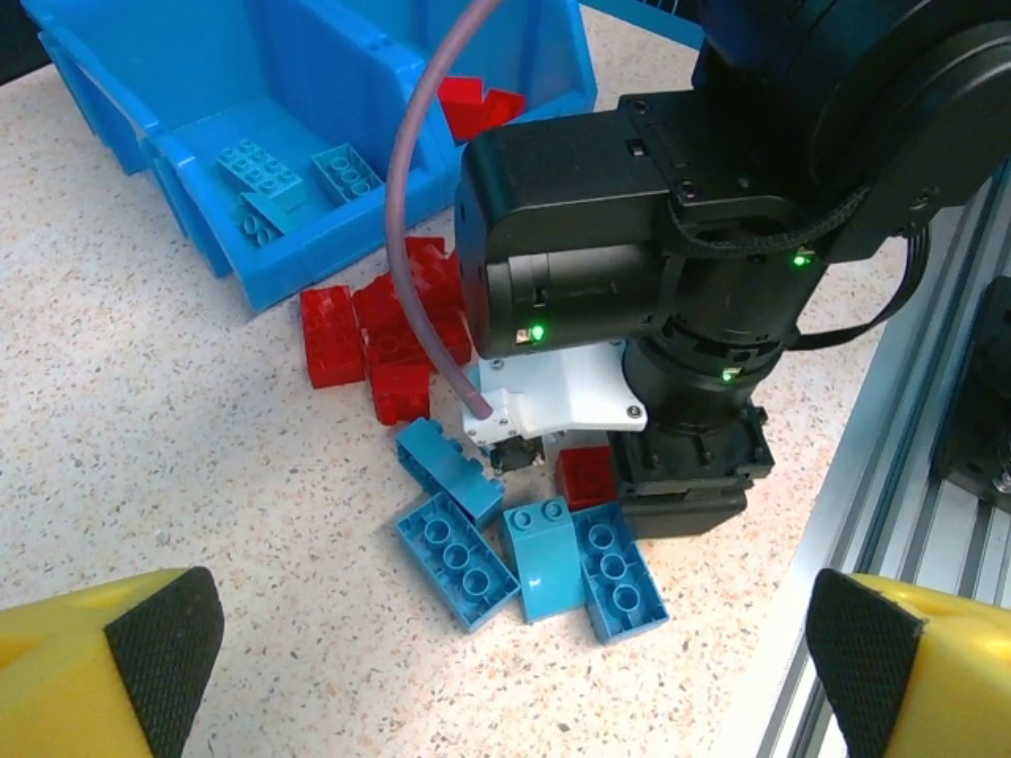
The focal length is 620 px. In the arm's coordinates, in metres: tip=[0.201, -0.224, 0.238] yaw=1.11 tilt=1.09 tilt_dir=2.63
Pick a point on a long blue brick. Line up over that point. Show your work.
Long blue brick: at (433, 458)
Where the gripper would land: (471, 738)
Offset right in the image: about -0.026 m
Offset up in the image: about 0.124 m
Image right, in the arm's axes = (cos(yaw), sin(yaw)) = (cos(1.11), sin(1.11)) = (0.445, 0.896)
Image up, in the arm's axes = (-sin(yaw), cos(yaw)) = (-0.896, 0.445)
Move = offset right * image right + offset up * image up = -0.026 * (0.445, 0.896) + 0.124 * (-0.896, 0.445) = (-0.123, 0.032) m
Target = tip + move = (0.201, -0.224) + (-0.123, 0.032) = (0.078, -0.192) m
Distance to move = sqrt((-0.123)^2 + 0.032^2) = 0.127 m
Already lined up (within 0.02 m)? 0.127 >= 0.02, so no
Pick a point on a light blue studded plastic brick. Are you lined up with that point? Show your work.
Light blue studded plastic brick: at (623, 599)
Where the gripper would land: (471, 738)
Offset right in the image: about 0.071 m
Offset up in the image: about 0.060 m
Image right, in the arm's axes = (cos(yaw), sin(yaw)) = (cos(1.11), sin(1.11)) = (0.445, 0.896)
Image up, in the arm's axes = (-sin(yaw), cos(yaw)) = (-0.896, 0.445)
Move = offset right * image right + offset up * image up = 0.071 * (0.445, 0.896) + 0.060 * (-0.896, 0.445) = (-0.022, 0.090) m
Target = tip + move = (0.201, -0.224) + (-0.022, 0.090) = (0.179, -0.134) m
Distance to move = sqrt((-0.022)^2 + 0.090^2) = 0.093 m
Lined up (within 0.02 m)? 0.093 >= 0.02, so no
